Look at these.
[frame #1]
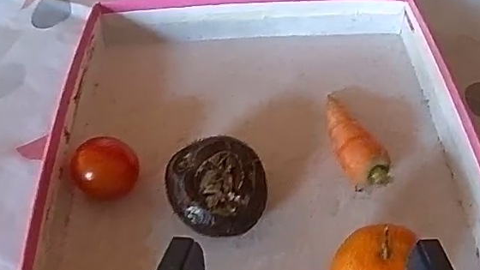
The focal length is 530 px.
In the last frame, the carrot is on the right.
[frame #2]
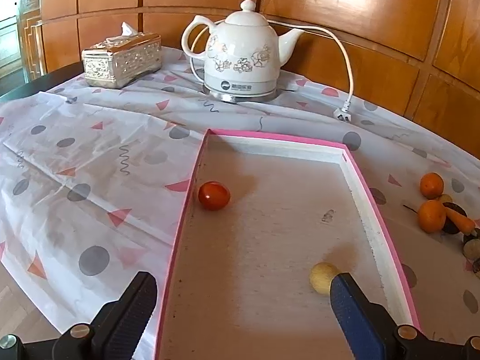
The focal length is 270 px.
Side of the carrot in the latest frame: right.
